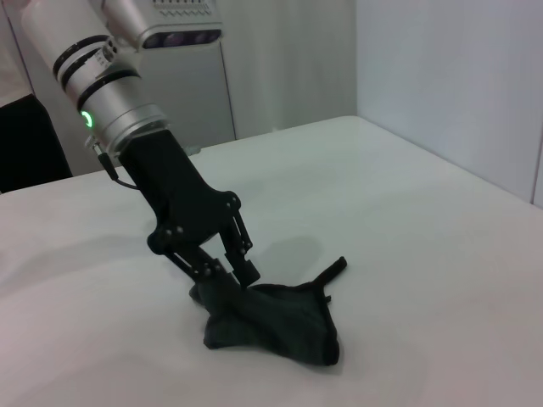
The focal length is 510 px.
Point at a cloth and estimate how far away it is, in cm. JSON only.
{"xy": [283, 320], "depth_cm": 40.7}
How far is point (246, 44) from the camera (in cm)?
160.0
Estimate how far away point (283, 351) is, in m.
0.403
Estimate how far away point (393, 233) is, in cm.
54.7
